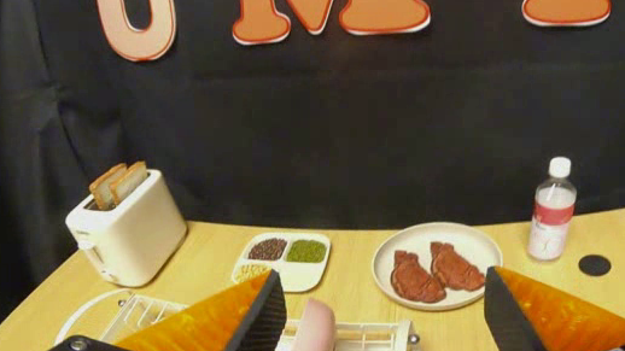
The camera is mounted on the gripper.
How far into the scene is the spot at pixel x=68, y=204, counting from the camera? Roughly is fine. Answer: 981 millimeters
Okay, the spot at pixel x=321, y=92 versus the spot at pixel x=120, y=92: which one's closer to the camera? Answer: the spot at pixel x=321, y=92
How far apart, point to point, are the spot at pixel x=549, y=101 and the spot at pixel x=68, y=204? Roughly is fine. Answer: 1195 millimeters
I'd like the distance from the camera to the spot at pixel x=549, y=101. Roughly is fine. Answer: 536 millimeters
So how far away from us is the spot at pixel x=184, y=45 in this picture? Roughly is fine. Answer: 707 millimeters
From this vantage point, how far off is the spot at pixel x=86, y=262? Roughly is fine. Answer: 705 millimeters
